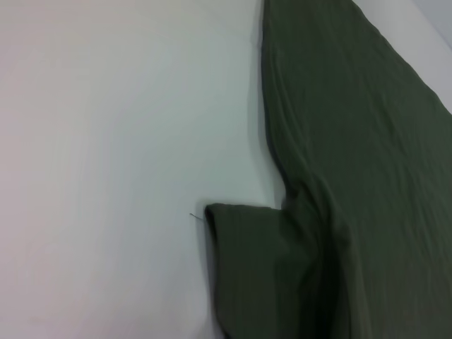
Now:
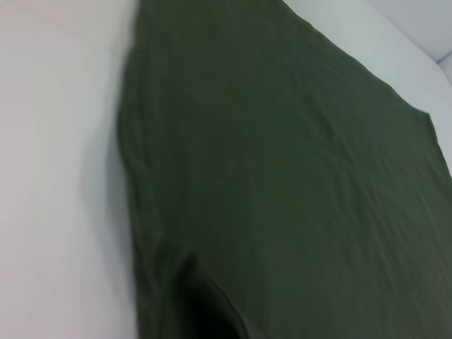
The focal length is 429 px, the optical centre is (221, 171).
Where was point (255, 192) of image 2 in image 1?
[342, 167]
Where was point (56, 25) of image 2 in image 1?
[219, 19]
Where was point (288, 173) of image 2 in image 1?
[363, 156]
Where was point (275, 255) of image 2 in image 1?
[355, 216]
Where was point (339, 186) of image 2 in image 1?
[396, 172]
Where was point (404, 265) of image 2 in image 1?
[439, 243]
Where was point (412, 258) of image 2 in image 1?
[445, 239]
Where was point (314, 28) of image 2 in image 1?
[380, 34]
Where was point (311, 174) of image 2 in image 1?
[378, 160]
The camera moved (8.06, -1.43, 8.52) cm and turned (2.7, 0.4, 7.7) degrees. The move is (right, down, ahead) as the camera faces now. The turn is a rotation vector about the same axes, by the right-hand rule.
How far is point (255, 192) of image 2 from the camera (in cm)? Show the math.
Same point in image 1: (342, 167)
Lens distortion: small
Corrected for the turn = (342, 167) rotated by (-2.7, -0.4, -7.7) degrees = (338, 171)
Disparity in x = 338 - 255 = 83 px
Pixels from centre = 338 - 221 = 117 px
Depth = (focal length · move right - pixels from centre · move ahead) / disparity = (429 · 8.06 - 117 · 8.52) / 83 = (3457.74 - 996.84) / 83 = 2460.9 / 83 = 29.6 cm
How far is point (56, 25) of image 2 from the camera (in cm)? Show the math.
Same point in image 1: (219, 19)
Lens distortion: small
Corrected for the turn = (219, 19) rotated by (-2.7, -0.4, -7.7) degrees = (197, 43)
Disparity in x = 197 - 56 = 141 px
Pixels from centre = 197 - 221 = -24 px
Depth = (focal length · move right - pixels from centre · move ahead) / disparity = (429 · 8.06 - (-24) · 8.52) / 141 = (3457.74 - (-204.48)) / 141 = 3662.22 / 141 = 26.0 cm
